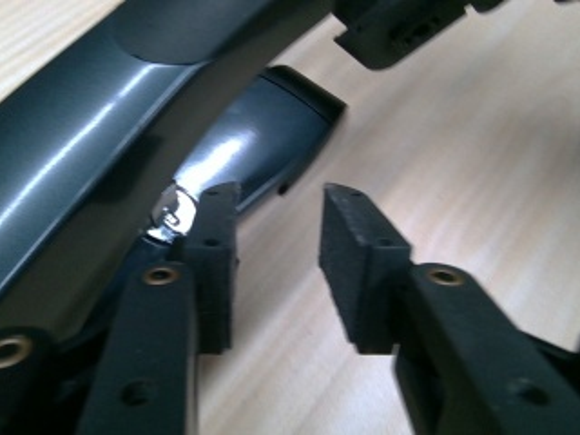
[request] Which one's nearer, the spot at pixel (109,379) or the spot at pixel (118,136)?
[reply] The spot at pixel (109,379).
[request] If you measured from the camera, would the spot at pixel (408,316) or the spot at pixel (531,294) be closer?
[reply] The spot at pixel (408,316).
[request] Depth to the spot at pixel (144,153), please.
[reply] 0.084 m.
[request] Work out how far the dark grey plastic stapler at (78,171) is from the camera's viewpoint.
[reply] 0.076 m.
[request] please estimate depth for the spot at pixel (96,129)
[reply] 0.077 m.
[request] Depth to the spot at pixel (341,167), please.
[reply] 0.188 m.
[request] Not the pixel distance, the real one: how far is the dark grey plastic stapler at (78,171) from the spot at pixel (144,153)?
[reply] 0.014 m.
